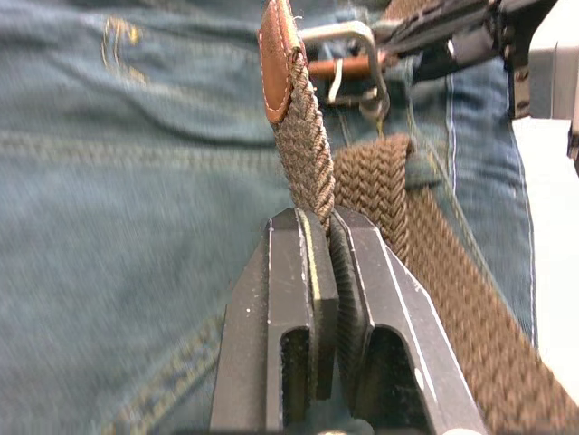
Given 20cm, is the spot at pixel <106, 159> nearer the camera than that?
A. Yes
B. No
A.
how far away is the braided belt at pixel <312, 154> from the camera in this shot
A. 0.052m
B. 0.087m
B.
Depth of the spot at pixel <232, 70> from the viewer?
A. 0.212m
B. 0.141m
A.
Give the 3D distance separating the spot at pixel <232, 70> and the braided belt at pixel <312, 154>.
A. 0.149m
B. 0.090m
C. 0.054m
A.
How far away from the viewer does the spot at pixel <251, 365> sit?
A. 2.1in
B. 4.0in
A.
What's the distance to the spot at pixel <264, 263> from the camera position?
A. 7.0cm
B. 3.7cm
A.
